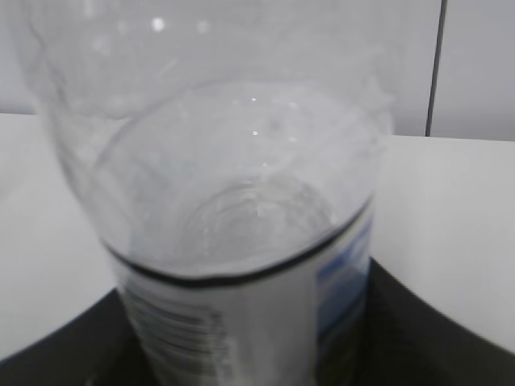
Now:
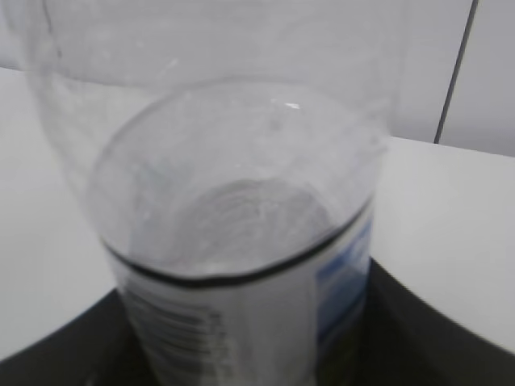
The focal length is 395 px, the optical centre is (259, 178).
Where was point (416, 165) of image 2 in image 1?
[409, 161]
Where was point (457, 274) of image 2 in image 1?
[454, 270]
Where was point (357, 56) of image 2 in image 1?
[338, 64]
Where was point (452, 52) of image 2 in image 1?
[430, 47]
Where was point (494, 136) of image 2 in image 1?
[484, 119]
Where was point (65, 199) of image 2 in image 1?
[84, 242]
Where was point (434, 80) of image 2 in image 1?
[417, 75]
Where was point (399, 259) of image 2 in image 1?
[399, 261]
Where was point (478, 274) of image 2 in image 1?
[474, 267]
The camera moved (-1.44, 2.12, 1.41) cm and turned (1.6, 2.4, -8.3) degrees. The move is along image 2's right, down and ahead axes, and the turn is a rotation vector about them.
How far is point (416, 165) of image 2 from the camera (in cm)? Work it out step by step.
Match in image 1: (409, 161)
Lens distortion: small
Without the rotation = (409, 161) rotated by (-1.6, -2.4, 8.3) degrees = (390, 192)
Shift in y = 192 − 165 = 27 px
Pixels from centre = 192 − 178 = 14 px
Depth = (focal length × move down − pixels from centre × move ahead) / shift = (395 × 2.12 − 14 × 1.41) / 27 = (837.4 − 19.74) / 27 = 817.66 / 27 = 30.3 cm
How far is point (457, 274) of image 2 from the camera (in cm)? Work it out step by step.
Match in image 1: (454, 270)
Lens distortion: small
Without the rotation = (454, 270) rotated by (-1.6, -2.4, 8.3) degrees = (419, 306)
Shift in x = 419 − 457 = -38 px
Pixels from centre = 419 − 259 = 160 px
Depth = (focal length × move right − pixels from centre × move ahead) / shift = (395 × (-1.44) − 160 × 1.41) / (-38) = (-568.8 − 225.6) / (-38) = -794.4 / (-38) = 20.9 cm
